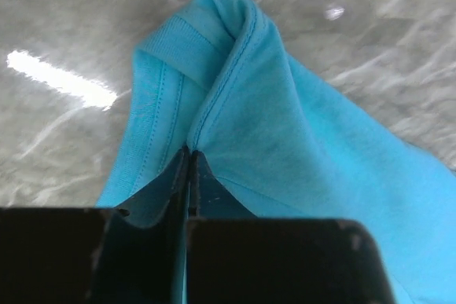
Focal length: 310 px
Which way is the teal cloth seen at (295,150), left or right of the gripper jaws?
right
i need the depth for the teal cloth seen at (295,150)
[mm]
149
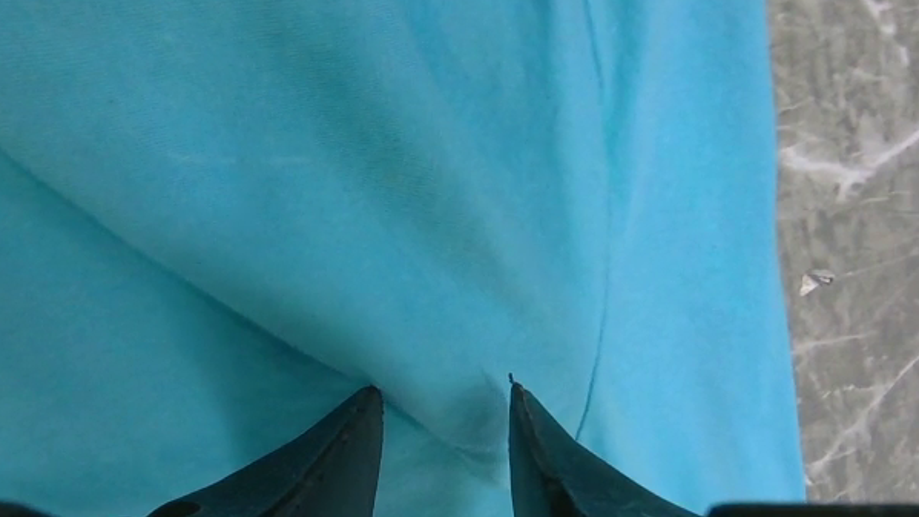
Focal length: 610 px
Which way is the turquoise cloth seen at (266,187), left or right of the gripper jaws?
left
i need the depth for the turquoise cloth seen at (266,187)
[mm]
124
